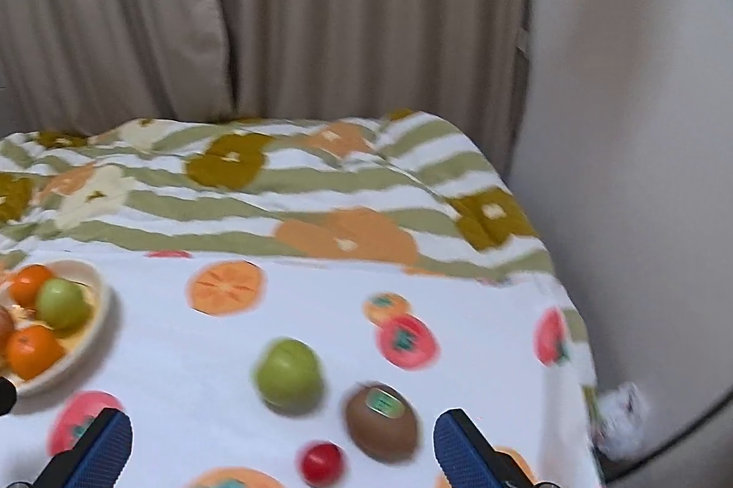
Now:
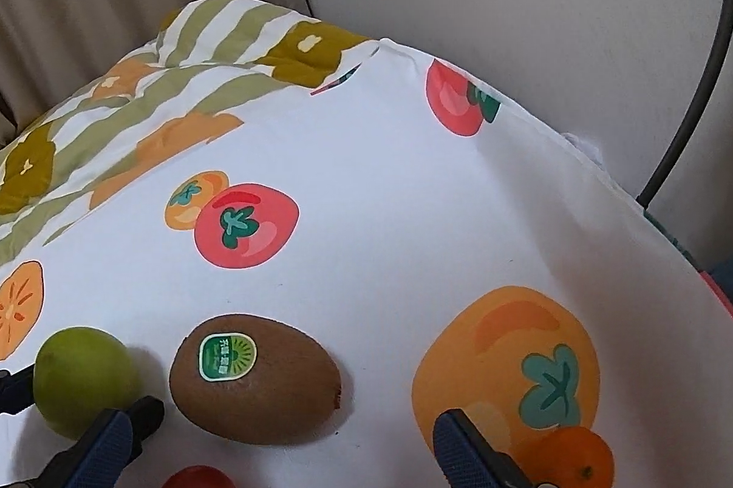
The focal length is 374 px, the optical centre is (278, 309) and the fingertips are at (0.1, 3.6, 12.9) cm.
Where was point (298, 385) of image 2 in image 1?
[408, 434]
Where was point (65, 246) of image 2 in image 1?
[288, 275]
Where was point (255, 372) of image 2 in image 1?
[397, 420]
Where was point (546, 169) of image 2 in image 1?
[561, 409]
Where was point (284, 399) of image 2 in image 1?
[399, 437]
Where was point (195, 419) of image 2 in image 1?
[348, 423]
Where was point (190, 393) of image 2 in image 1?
[359, 410]
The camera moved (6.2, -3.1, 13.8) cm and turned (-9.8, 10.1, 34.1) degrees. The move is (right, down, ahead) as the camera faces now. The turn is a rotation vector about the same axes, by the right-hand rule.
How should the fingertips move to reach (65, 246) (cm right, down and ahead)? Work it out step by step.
In image 1: (288, 275)
Lens distortion: too large to triangulate
Depth ≈ 24.5 cm
Right of the camera ≈ -16.0 cm
Down from the camera ≈ -4.7 cm
Offset = (right, down, depth) - fingertips = (-16.0, -4.7, 24.5) - (0.1, 3.6, 12.9) = (-16.1, -8.3, 11.6) cm
Would closing now pinch that exact spot? no
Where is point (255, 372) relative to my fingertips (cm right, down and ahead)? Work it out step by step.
In image 1: (397, 420)
Lens distortion: too large to triangulate
Depth ≈ 12.2 cm
Right of the camera = (x - centre x) * depth / focal length = (255 - 278) * 12.2 / 374 = -0.8 cm
Down from the camera = (y - centre y) * depth / focal length = (372 - 309) * 12.2 / 374 = 2.1 cm
Offset = (right, down, depth) - fingertips = (-0.8, 2.1, 12.2) - (0.1, 3.6, 12.9) = (-0.9, -1.5, -0.7) cm
Would closing now pinch that exact spot? maybe
